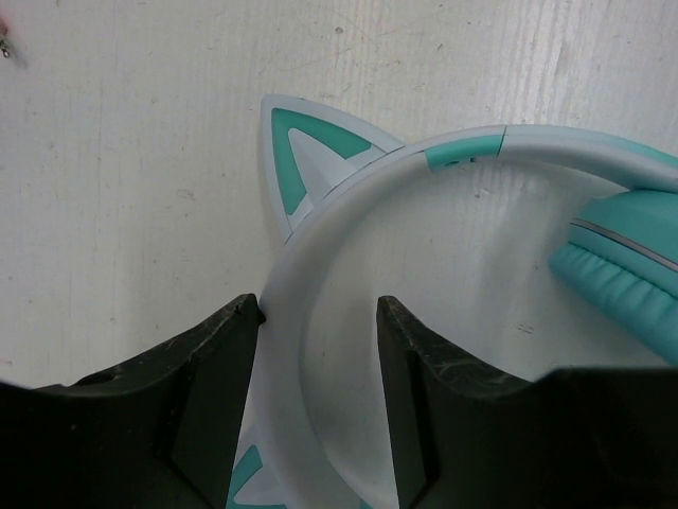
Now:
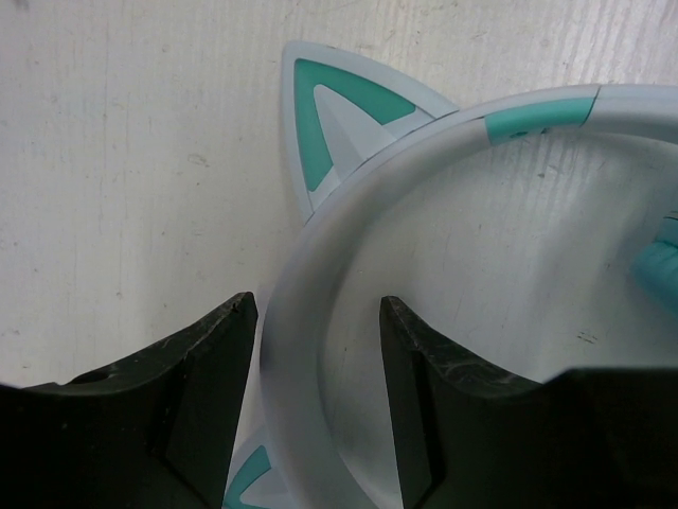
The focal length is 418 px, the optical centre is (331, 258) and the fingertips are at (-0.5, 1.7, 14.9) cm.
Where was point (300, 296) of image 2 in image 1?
[282, 307]
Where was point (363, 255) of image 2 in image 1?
[335, 269]
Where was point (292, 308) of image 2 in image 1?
[276, 317]
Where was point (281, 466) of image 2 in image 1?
[274, 464]
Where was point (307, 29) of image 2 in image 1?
[278, 82]
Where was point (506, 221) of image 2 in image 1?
[452, 234]
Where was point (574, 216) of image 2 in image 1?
[506, 228]
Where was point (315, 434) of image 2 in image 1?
[299, 433]
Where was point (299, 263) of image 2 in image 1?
[281, 278]
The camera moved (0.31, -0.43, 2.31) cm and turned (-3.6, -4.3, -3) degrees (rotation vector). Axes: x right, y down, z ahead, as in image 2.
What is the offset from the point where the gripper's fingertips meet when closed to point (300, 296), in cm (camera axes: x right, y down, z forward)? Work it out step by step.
In image 1: (282, 307)
Lens distortion: small
With the camera's turn undone = (282, 307) rotated by (3.6, 4.3, 3) degrees = (312, 279)
Parallax in y = 279 − 296 = -17 px
Pixels from centre = 279 − 258 = 21 px
Depth = (focal length × move down − pixels from centre × move ahead) / parallax = (418 × (-0.43) − 21 × 2.31) / (-17) = (-179.74 − 48.51) / (-17) = -228.25 / (-17) = 13.4 cm
Right of the camera = (x − centre x) × depth / focal length = (300 − 331) × 13.4 / 418 = -1.0 cm
Down from the camera = (y − centre y) × depth / focal length = (296 − 258) × 13.4 / 418 = 1.2 cm
From the fingertips = (right, down, depth) − fingertips = (-1.0, 1.2, 13.4) − (-0.5, 1.7, 14.9) = (-0.5, -0.5, -1.5) cm
Between the fingers? maybe
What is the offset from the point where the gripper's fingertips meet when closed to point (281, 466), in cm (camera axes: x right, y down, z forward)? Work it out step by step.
In image 1: (274, 464)
Lens distortion: small
With the camera's turn undone = (274, 464) rotated by (3.6, 4.3, 3) degrees = (297, 428)
Parallax in y = 428 − 466 = -38 px
Pixels from centre = 428 − 258 = 170 px
Depth = (focal length × move down − pixels from centre × move ahead) / parallax = (418 × (-0.43) − 170 × 2.31) / (-38) = (-179.74 − 392.7) / (-38) = -572.44 / (-38) = 15.1 cm
Right of the camera = (x − centre x) × depth / focal length = (281 − 331) × 15.1 / 418 = -1.8 cm
Down from the camera = (y − centre y) × depth / focal length = (466 − 258) × 15.1 / 418 = 7.5 cm
From the fingertips = (right, down, depth) − fingertips = (-1.8, 7.5, 15.1) − (-0.5, 1.7, 14.9) = (-1.3, 5.8, 0.2) cm
Between the fingers? no
